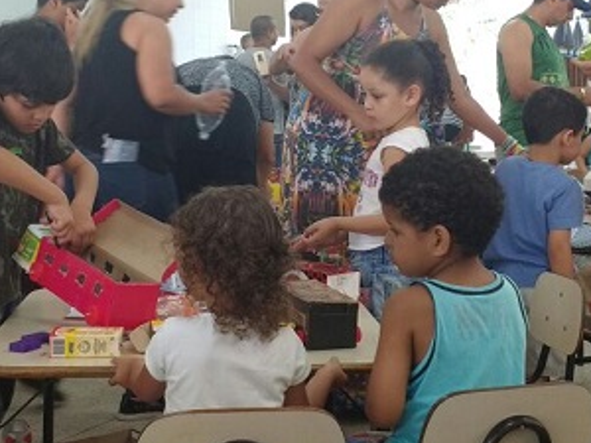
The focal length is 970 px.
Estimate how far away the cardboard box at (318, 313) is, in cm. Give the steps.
Opposite edges: (312, 279), (312, 351)
Real span ≈ 15.7 cm
Span in the image = 351 - 279 = 72 px
Distance from the camera = focal length * real span / span in the image = 970 * 15.7 / 72 = 211.5 cm
